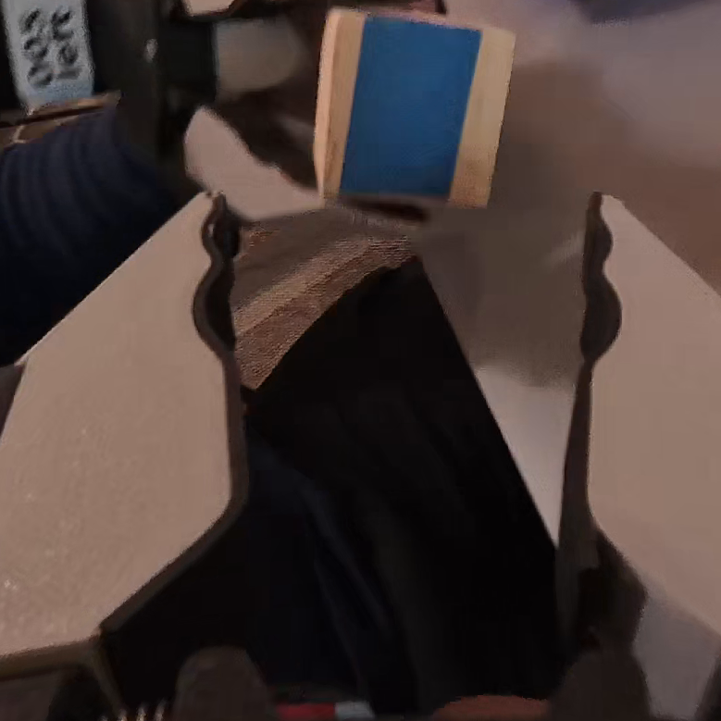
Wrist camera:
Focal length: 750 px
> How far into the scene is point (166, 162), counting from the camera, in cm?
24.6 cm from the camera.
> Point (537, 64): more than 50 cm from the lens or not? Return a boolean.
False
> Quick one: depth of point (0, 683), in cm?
Roughly 6.5 cm from the viewpoint.
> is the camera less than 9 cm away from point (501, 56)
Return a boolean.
False
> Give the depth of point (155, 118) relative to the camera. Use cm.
The depth is 23.5 cm.
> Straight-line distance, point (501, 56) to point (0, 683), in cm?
Straight line: 13.5 cm.
